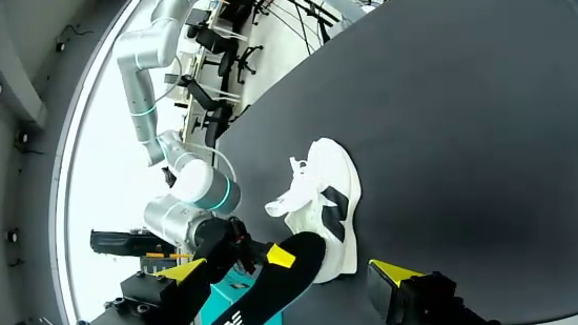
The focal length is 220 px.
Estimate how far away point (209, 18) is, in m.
3.401
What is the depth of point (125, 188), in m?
2.574
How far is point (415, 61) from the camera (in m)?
0.328
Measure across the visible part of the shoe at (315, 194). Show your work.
True size ≈ 24.1 cm
Endpoints: (290, 157), (356, 257)
Apparent size = √((356 − 290)² + (257 − 157)²) = 120 px
